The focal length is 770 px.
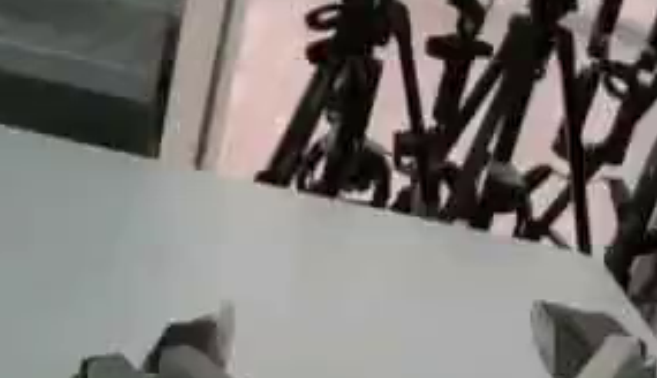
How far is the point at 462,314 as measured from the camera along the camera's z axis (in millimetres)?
467

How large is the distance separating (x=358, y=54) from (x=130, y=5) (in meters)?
0.493

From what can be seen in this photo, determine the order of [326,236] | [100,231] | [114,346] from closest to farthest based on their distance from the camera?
[114,346] < [100,231] < [326,236]

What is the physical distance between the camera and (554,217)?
1.334m

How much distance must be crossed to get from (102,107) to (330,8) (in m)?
0.438

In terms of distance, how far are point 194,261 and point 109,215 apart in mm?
69

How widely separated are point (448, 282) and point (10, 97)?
3.554 ft

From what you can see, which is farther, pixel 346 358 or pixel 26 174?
pixel 26 174

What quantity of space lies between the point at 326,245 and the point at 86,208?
0.504ft

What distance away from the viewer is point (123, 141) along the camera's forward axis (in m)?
1.384

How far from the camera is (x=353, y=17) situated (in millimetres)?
1104

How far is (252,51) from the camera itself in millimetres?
1401

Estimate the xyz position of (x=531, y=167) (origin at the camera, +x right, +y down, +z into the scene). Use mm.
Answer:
(356, -39, 1320)

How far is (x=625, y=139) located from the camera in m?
1.313

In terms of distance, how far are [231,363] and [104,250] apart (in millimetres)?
118

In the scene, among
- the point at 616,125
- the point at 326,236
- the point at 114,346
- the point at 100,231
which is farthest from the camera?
the point at 616,125

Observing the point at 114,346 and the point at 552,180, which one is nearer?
the point at 114,346

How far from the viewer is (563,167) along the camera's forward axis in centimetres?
135.6

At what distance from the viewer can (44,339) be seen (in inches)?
13.97

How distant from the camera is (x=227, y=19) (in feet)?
4.376

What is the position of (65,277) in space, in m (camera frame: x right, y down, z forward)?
(-0.136, 0.046, 0.406)

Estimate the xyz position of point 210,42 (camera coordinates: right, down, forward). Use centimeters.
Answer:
(-20.0, -25.2, 132.2)
